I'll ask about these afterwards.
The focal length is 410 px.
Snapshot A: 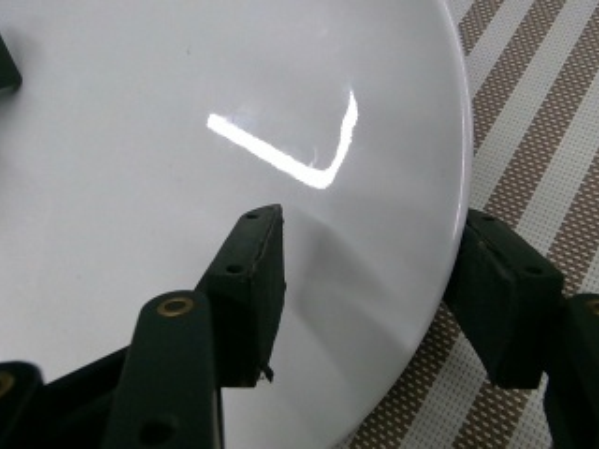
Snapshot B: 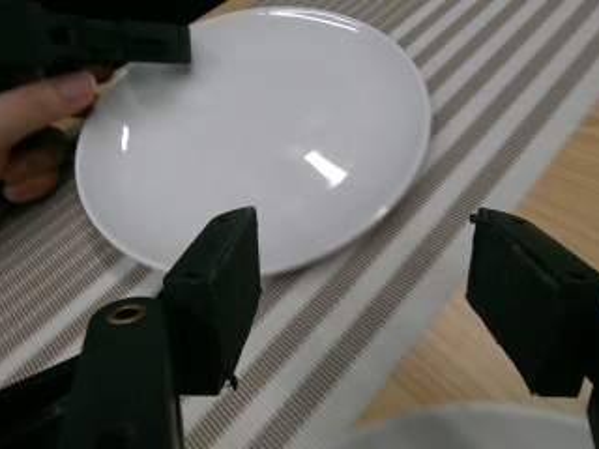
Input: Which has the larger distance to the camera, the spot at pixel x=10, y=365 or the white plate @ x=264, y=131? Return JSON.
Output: {"estimate": "white plate @ x=264, y=131"}
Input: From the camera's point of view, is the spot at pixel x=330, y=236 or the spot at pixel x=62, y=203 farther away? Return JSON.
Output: {"estimate": "spot at pixel x=62, y=203"}
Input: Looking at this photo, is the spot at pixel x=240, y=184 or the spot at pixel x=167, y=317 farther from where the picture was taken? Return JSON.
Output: {"estimate": "spot at pixel x=240, y=184"}
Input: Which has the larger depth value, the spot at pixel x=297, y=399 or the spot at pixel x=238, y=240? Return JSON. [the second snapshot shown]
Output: {"estimate": "spot at pixel x=297, y=399"}
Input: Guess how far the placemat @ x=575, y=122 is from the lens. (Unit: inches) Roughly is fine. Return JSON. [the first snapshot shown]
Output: {"estimate_in": 5}
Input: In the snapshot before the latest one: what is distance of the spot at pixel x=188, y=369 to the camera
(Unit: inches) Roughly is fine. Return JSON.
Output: {"estimate_in": 2}
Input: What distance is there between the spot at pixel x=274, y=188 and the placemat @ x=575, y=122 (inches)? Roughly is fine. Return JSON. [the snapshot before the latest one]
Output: {"estimate_in": 4}
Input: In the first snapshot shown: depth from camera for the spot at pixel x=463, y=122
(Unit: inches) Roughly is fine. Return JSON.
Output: {"estimate_in": 3}
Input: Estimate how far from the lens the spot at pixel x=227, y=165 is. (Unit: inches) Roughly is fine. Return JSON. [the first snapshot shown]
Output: {"estimate_in": 5}
